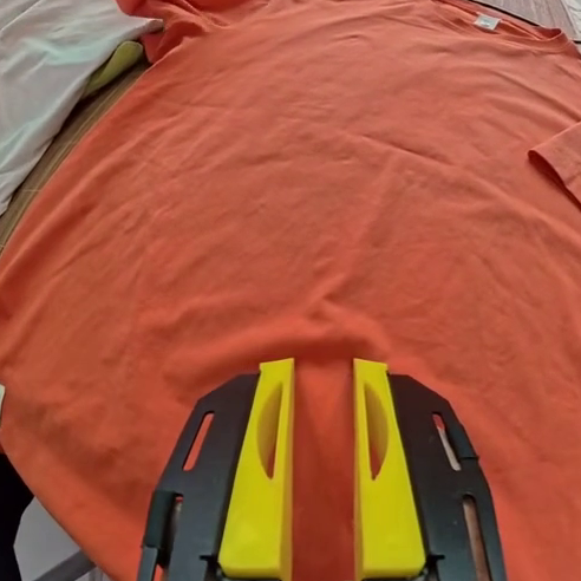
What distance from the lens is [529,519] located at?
0.419 feet

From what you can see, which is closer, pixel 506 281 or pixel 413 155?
pixel 506 281

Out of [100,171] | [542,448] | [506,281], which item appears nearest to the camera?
[542,448]

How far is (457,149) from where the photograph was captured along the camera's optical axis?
0.25 m

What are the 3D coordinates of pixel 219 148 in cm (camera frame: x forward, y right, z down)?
(28.3, -6.3, -12.7)

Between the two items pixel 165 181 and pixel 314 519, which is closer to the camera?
pixel 314 519

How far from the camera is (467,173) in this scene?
0.24 metres

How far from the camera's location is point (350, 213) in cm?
23.2

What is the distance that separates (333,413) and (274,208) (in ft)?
0.49

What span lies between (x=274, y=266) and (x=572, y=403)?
0.22 meters

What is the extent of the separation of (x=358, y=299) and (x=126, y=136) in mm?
299

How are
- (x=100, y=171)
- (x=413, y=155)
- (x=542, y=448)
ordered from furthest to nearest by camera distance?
(x=100, y=171)
(x=413, y=155)
(x=542, y=448)

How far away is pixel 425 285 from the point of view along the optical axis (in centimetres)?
20.1

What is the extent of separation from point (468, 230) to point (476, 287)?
4.5 cm

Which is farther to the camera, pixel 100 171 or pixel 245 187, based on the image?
pixel 100 171

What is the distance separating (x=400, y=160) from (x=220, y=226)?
14.7 centimetres

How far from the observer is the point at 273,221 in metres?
0.24

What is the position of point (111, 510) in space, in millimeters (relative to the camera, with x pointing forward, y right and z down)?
(172, -129, 139)

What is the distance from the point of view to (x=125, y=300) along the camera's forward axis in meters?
0.23

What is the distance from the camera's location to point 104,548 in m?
0.16

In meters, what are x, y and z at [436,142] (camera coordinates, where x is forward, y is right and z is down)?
(0.255, 0.117, -0.132)

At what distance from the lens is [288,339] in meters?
0.20

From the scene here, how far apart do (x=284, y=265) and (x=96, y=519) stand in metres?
0.22
